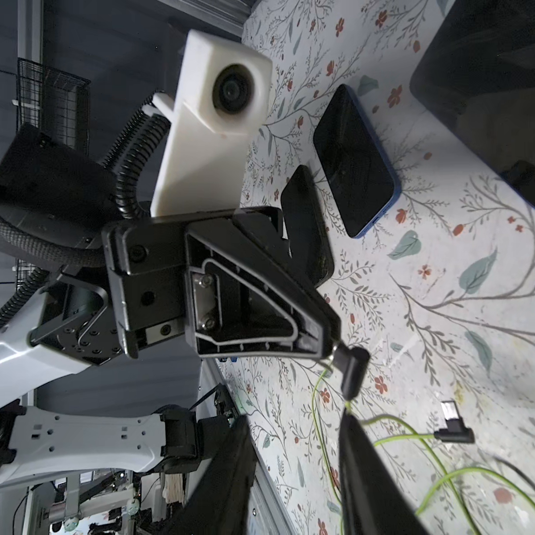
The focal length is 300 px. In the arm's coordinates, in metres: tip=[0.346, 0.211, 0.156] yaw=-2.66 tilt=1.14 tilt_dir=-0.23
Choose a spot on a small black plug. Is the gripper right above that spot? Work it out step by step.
Small black plug: at (351, 370)
Going straight down, the gripper lands at: (523, 385)
Gap right in the image ≈ 0.007 m, after correcting for the viewing angle (in raw pixels, the point is left of the landing spot)
Gap up in the image ≈ 0.018 m
Image right, in the arm's axes = (cos(yaw), sin(yaw)) = (cos(-2.66), sin(-2.66)) = (-0.886, -0.463)
Image up, in the arm's axes = (-sin(yaw), cos(yaw)) = (0.463, -0.886)
Move = gap right × image right + gap up × image up = 0.007 × (-0.886, -0.463) + 0.018 × (0.463, -0.886) = (0.002, -0.019) m
New position = tip + move = (0.346, 0.211) + (0.002, -0.019) = (0.348, 0.192) m
Length of the move = √(0.002² + (-0.019)²) = 0.019 m
Lined up (within 0.02 m)? 0.019 < 0.02, so yes
